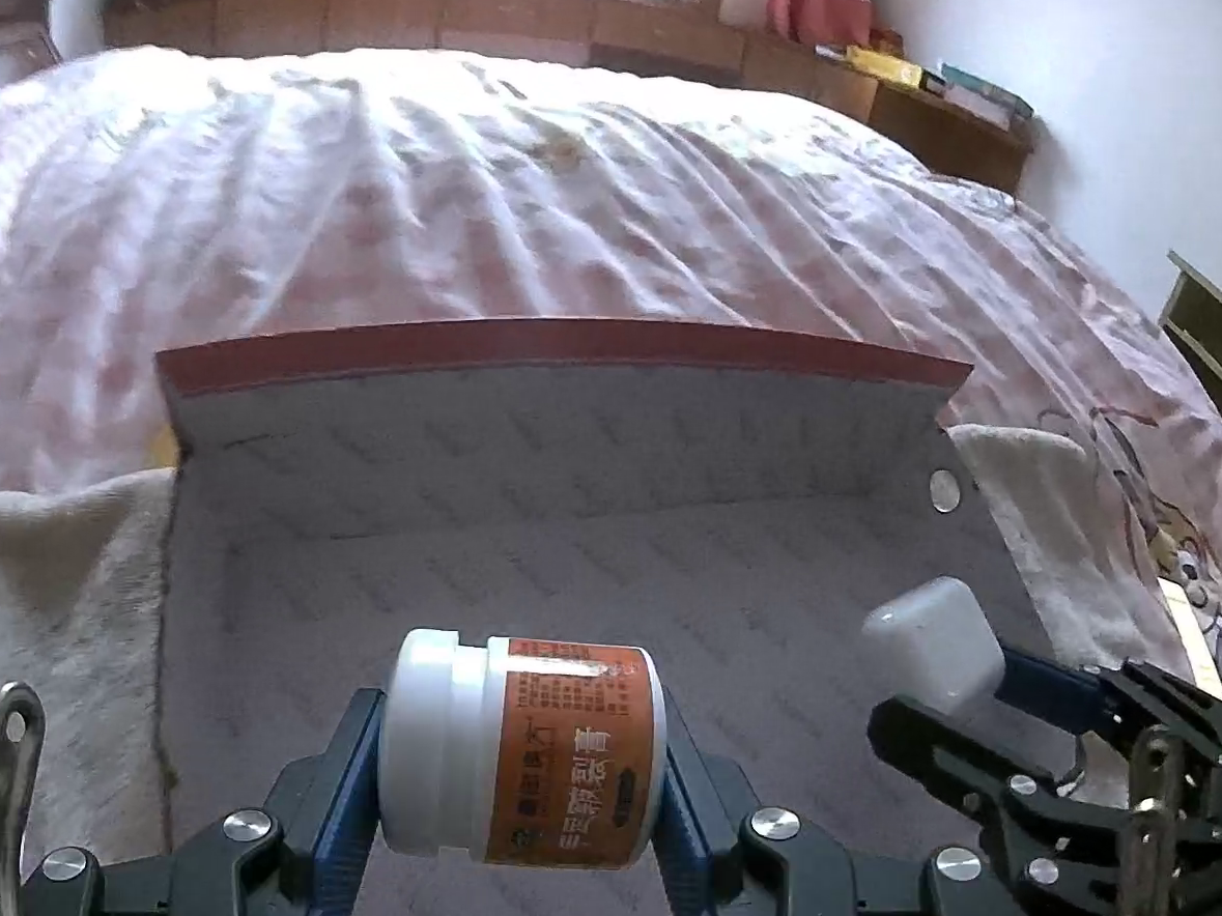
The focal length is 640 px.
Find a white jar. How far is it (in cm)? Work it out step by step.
Location: (512, 748)
Opposite edges: (379, 738), (664, 763)
Apparent size = √((664 - 379)² + (763 - 738)²) = 286 px
Actual size ≈ 4.3 cm
Distance from the camera = focal length × actual size / apparent size = 640 × 4.3 / 286 = 9.6 cm
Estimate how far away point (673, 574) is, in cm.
23.1
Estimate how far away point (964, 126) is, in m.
1.49
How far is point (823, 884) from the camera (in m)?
0.06
